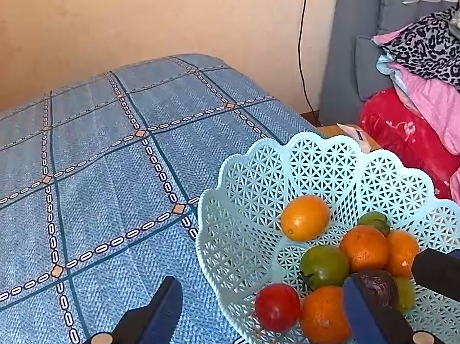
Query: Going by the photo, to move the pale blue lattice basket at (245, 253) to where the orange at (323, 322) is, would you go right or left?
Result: right
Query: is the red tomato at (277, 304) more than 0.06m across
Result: No
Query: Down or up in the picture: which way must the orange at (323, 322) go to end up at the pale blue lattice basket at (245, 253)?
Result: up
